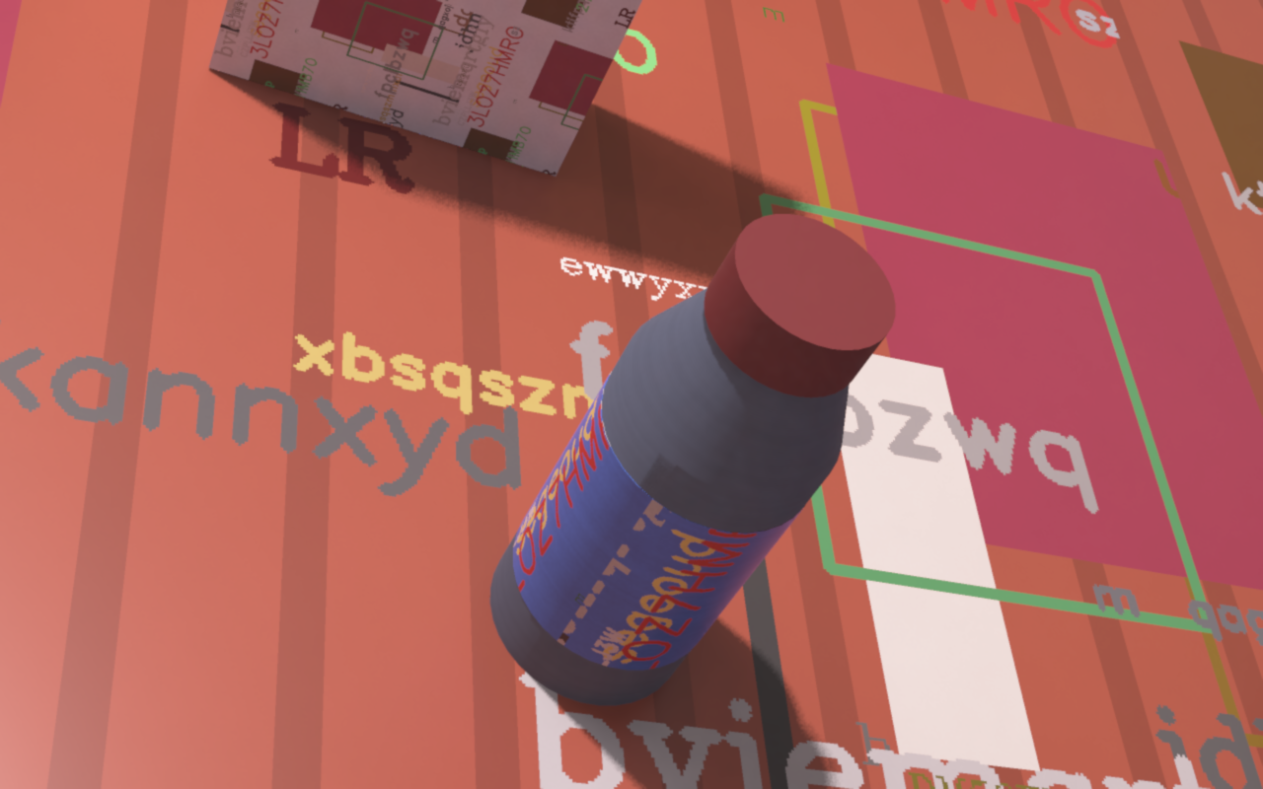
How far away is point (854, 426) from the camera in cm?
44.8

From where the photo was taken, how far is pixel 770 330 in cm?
29.5

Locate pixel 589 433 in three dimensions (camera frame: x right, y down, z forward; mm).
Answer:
(-8, 7, 333)

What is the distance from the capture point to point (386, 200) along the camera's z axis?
435 mm

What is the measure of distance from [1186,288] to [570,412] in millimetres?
221

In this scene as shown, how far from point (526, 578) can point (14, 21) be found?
0.618 feet

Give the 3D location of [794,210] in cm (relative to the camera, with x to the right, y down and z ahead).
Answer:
(4.4, -5.0, 49.1)

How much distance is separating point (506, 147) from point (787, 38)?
0.406 feet

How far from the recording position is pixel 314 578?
1.187 ft

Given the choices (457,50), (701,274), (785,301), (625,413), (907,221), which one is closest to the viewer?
(785,301)

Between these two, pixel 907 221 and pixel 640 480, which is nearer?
pixel 640 480

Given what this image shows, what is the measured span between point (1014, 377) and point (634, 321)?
11.1 centimetres

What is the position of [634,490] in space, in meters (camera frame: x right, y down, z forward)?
(0.001, 0.017, 0.322)

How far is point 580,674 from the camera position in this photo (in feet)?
1.18

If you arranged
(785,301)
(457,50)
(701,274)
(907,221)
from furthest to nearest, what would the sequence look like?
(907,221), (701,274), (457,50), (785,301)

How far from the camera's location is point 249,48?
43.4 cm

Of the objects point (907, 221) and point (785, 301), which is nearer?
point (785, 301)

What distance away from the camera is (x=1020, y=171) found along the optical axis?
54.3 centimetres

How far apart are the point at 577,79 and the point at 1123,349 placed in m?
0.18

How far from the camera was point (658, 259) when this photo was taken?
0.46 metres

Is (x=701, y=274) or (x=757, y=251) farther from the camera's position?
(x=701, y=274)

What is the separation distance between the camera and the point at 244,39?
432 mm

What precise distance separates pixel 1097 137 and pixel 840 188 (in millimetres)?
114
